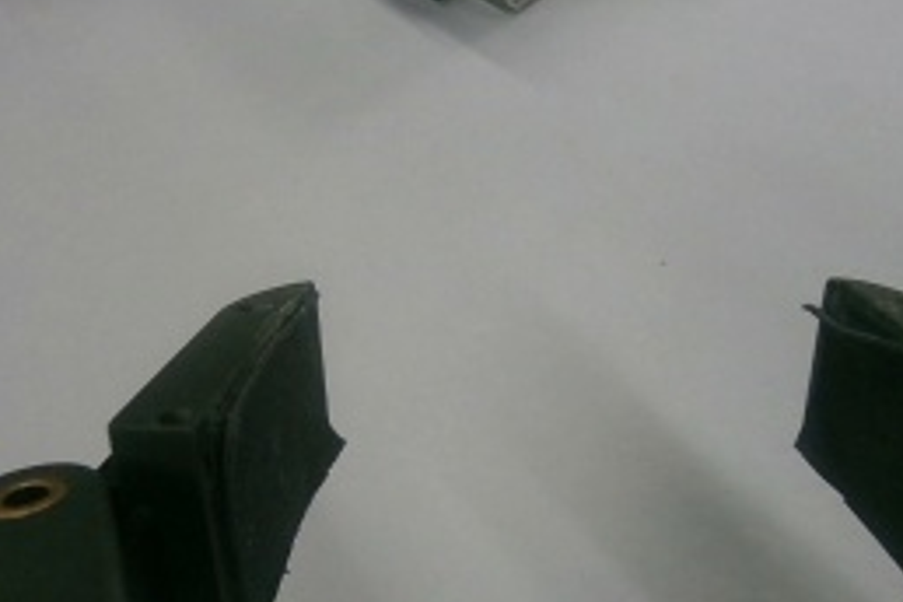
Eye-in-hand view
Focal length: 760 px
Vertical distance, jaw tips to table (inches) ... 1.5
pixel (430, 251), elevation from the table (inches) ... 0.0
